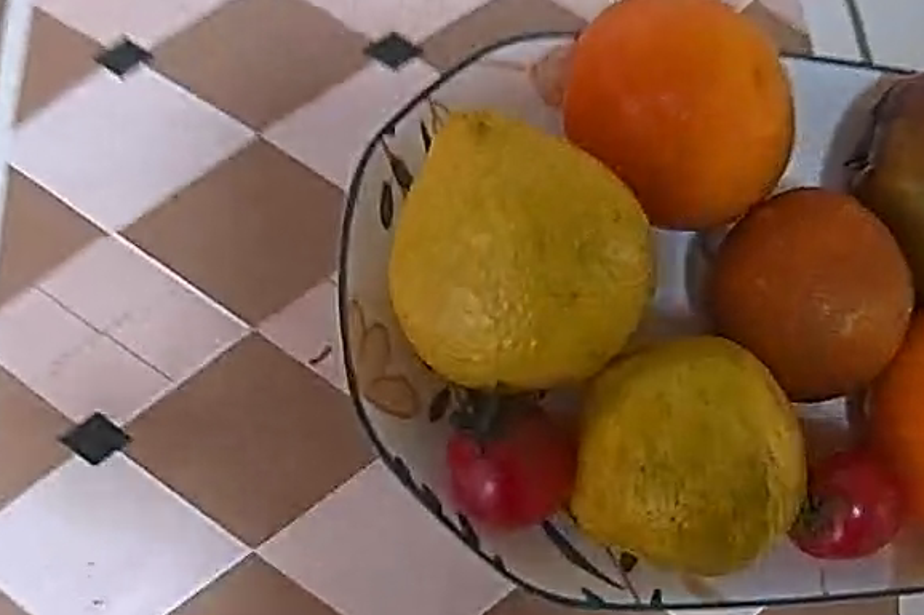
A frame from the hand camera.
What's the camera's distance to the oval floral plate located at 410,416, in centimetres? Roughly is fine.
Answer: about 24 cm
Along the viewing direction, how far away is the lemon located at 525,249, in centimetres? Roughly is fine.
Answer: about 20 cm
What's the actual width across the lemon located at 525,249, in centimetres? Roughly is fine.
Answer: about 6 cm
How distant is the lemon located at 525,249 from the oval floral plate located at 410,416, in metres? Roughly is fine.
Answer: about 0.05 m
